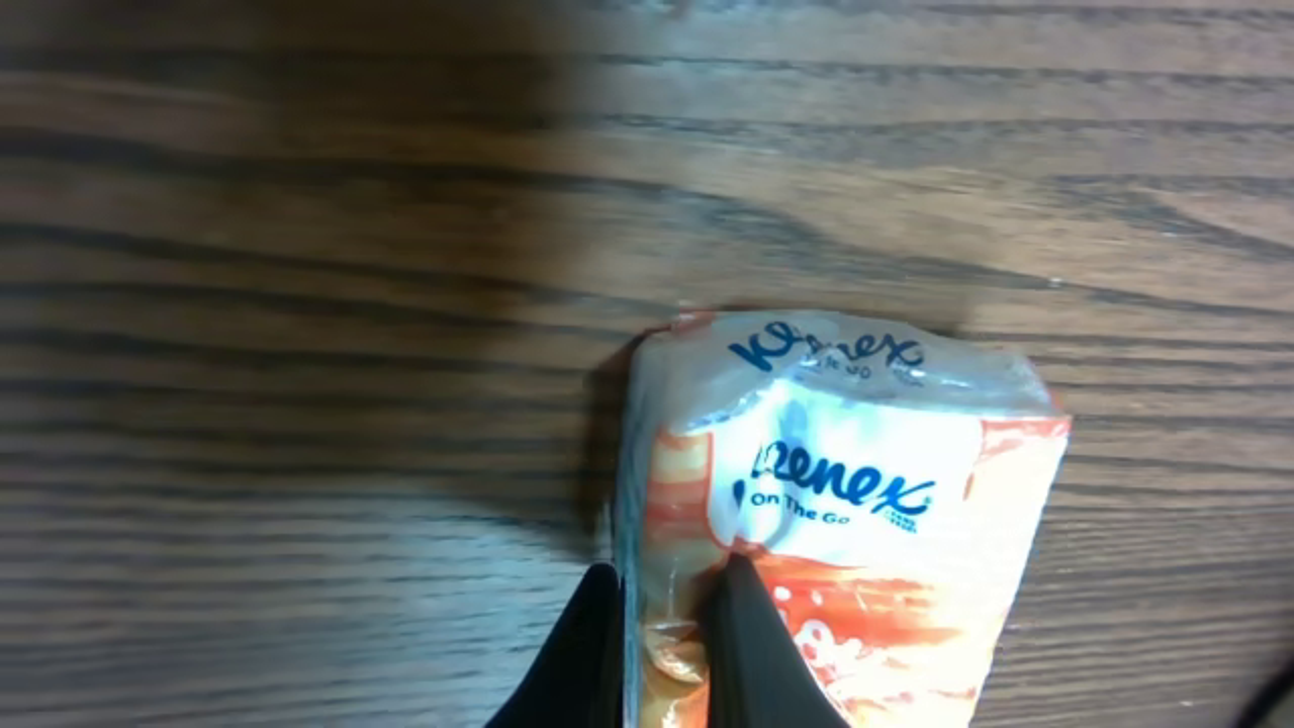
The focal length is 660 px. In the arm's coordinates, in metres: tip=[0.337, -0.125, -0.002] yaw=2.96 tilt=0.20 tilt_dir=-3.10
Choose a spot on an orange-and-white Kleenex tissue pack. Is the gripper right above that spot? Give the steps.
Orange-and-white Kleenex tissue pack: at (846, 441)
Spot straight below the gripper: (642, 598)
Error right in the picture ≈ 0.023 m
Error up in the picture ≈ 0.029 m
Picture right, in the arm's axes = (cos(yaw), sin(yaw)) = (cos(2.96), sin(2.96)) = (-0.984, 0.181)
Picture up, in the arm's axes = (-sin(yaw), cos(yaw)) = (-0.181, -0.984)
Move = error right × picture right + error up × picture up = 0.023 × (-0.984, 0.181) + 0.029 × (-0.181, -0.984) = (-0.028, -0.024) m
Goal = tip + move = (0.337, -0.125) + (-0.028, -0.024) = (0.309, -0.149) m
Length of the move = √((-0.028)² + (-0.024)²) = 0.037 m
Lined up (within 0.02 m)? 0.037 ≥ 0.02, so no
